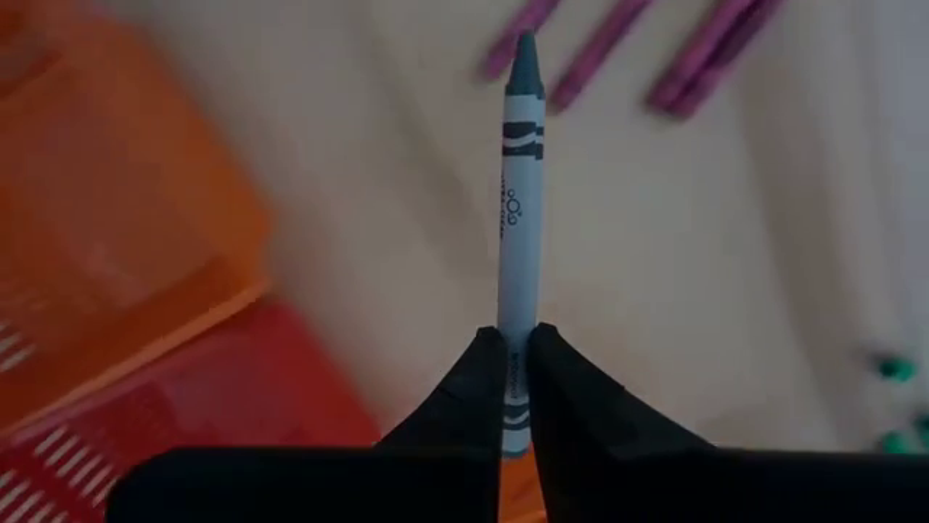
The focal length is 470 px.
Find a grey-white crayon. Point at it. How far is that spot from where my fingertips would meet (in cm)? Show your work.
Where the fingertips would meet: at (515, 343), depth ≈ 10.9 cm
Grey-white crayon: at (516, 218), depth ≈ 9.7 cm
Forward = object depth - fingertip depth = 9.7 - 10.9 = -1.2 cm
Right of the fingertips ≈ -0.1 cm
Down from the fingertips ≈ -2.8 cm
Straight-line distance = √(forward² + right² + down²) = √((-1.2)² + (-0.1)² + (-2.8)²) = 3.0 cm
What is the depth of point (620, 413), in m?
0.065
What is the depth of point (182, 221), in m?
0.189
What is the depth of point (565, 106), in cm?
17.9
